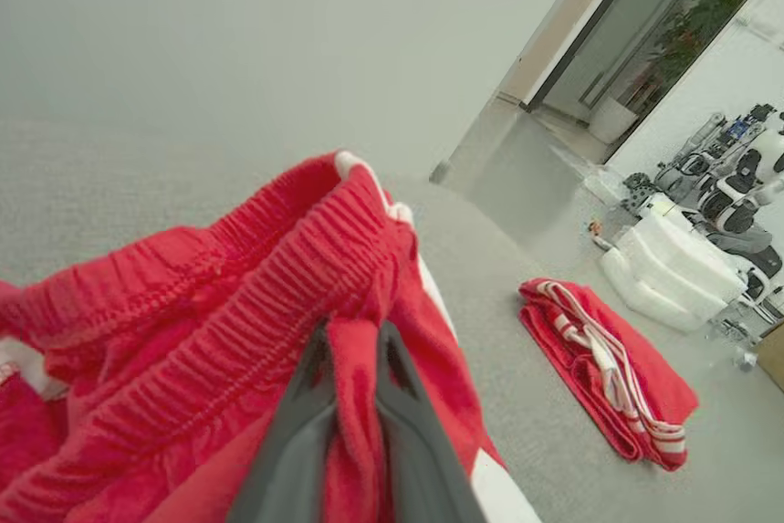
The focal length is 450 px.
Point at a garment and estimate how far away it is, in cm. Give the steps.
Location: (639, 400)
Edge pixels: (545, 278), (684, 460)
Size in pixels = √((684 - 545)² + (460 - 278)²) = 229 px
Real size ≈ 16.7 cm
Depth = focal length × real size / size in pixels = 450 × 16.7 / 229 = 32.8 cm
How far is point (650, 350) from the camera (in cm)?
41.5
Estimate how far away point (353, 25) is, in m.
0.688
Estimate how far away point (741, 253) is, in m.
2.410
